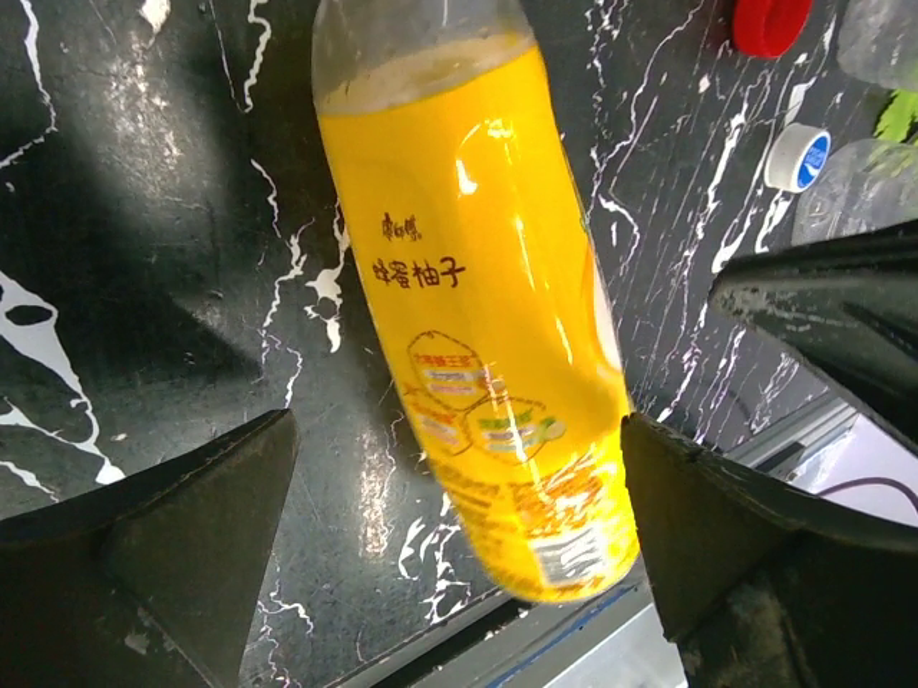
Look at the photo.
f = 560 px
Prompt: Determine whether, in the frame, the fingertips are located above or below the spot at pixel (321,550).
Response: above

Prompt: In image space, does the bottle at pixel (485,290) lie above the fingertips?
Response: yes

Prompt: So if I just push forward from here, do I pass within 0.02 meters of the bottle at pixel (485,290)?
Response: no

